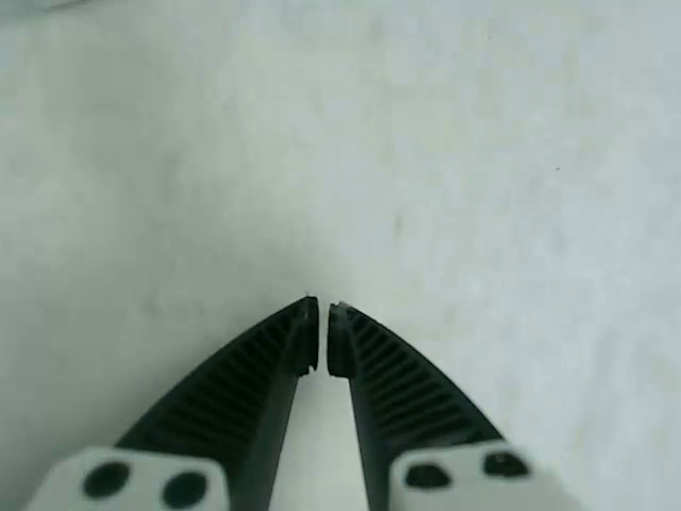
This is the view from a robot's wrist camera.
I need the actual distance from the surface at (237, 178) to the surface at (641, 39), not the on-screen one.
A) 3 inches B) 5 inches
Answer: B
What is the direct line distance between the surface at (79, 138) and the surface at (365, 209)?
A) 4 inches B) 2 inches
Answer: A
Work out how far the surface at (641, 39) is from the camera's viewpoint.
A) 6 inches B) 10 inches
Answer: A
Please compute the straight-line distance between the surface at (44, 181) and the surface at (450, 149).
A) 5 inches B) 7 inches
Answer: A
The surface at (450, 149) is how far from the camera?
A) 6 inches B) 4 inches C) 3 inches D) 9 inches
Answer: A
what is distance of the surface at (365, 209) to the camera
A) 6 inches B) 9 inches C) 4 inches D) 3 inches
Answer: A
